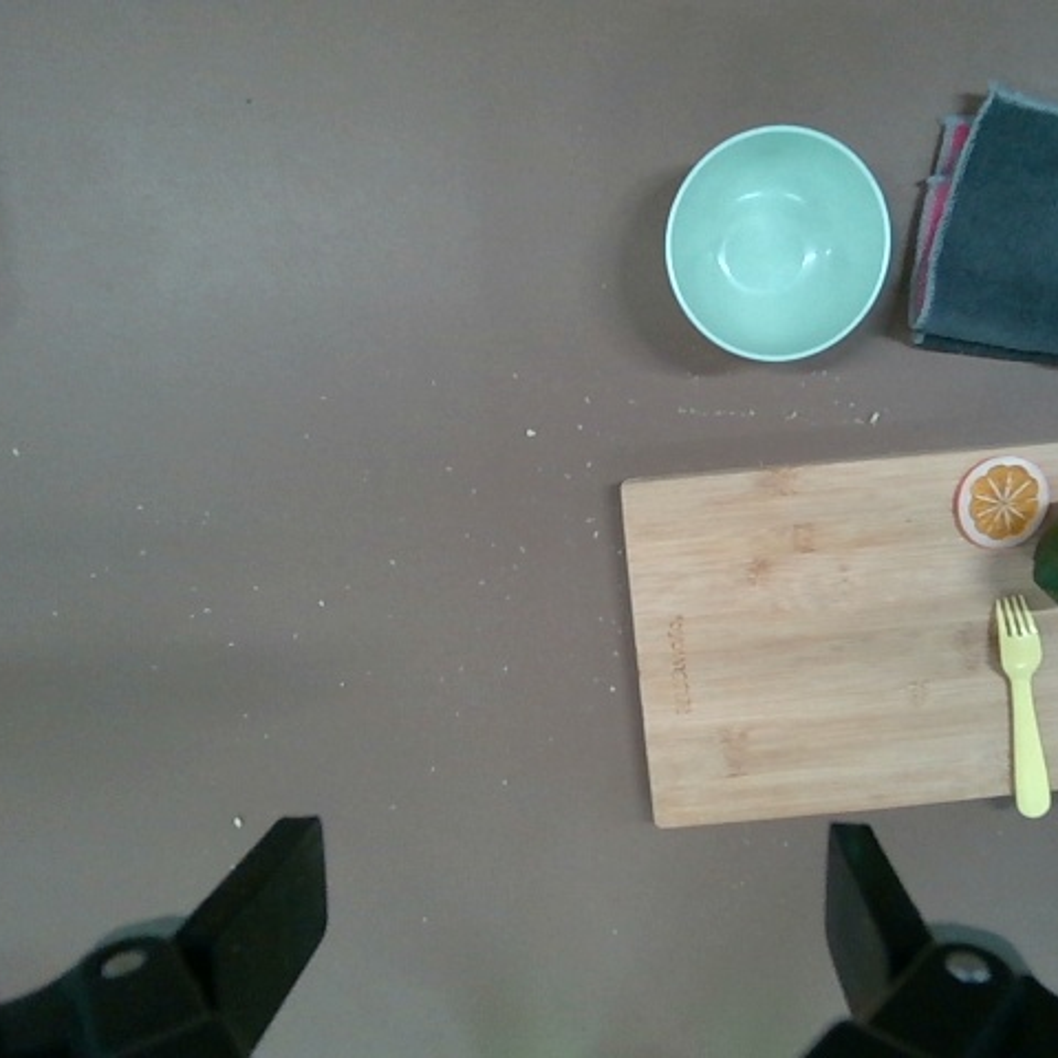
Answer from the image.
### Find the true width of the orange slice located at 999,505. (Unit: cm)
5.7cm

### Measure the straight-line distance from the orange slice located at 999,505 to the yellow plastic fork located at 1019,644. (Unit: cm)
9.0cm

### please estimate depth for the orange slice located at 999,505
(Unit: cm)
52.4cm

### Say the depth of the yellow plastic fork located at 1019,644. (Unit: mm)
537mm

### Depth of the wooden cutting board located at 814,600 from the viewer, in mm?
540mm

